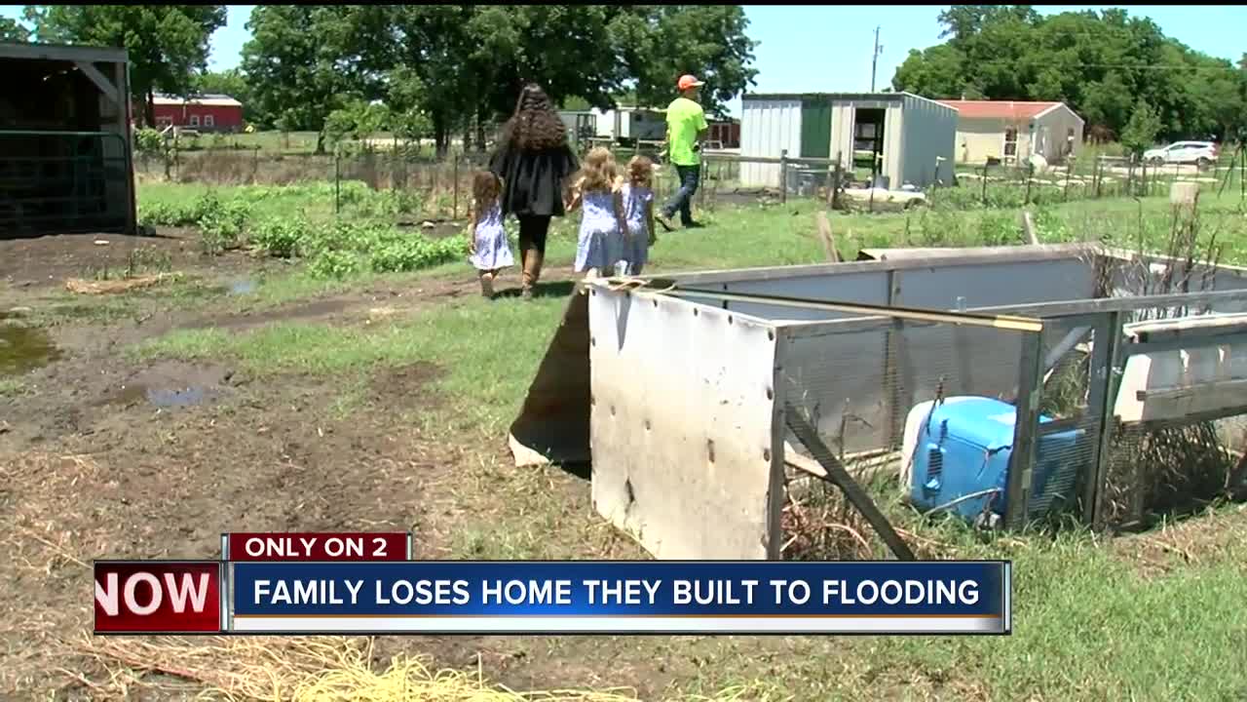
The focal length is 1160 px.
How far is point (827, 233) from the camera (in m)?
8.430
